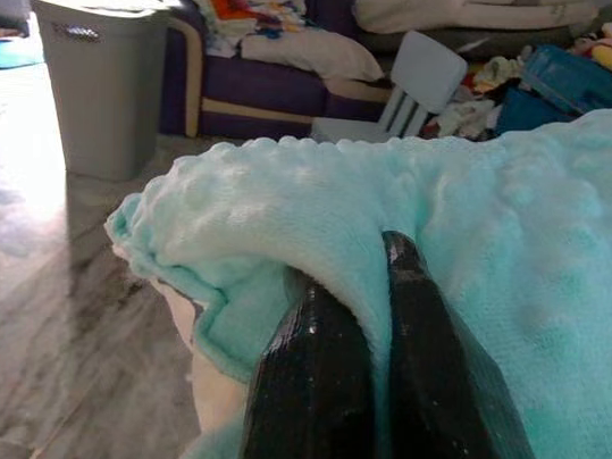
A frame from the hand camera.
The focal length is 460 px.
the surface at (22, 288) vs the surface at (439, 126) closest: The surface at (22, 288).
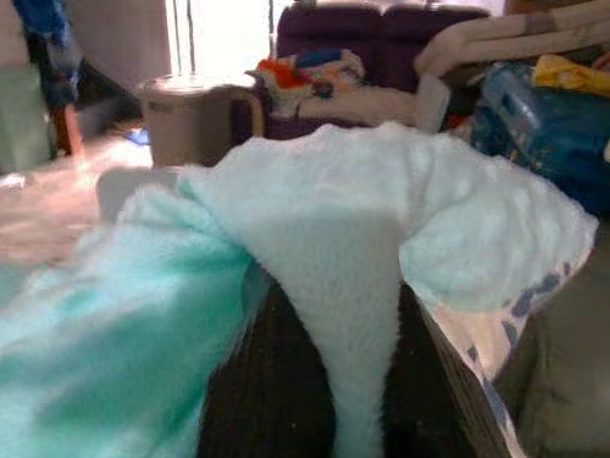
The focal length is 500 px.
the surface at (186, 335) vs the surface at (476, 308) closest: The surface at (186, 335).
